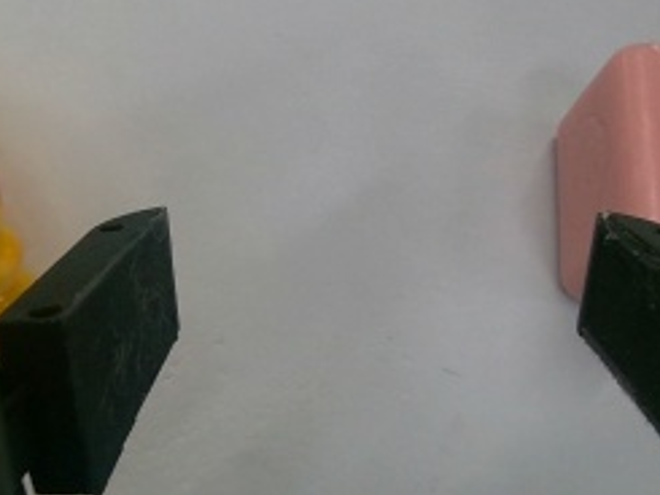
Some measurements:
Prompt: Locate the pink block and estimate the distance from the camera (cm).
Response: <634, 151>, 17.6 centimetres

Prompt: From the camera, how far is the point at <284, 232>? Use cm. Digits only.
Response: 21.0

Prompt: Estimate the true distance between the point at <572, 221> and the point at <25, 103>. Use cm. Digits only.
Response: 20.6

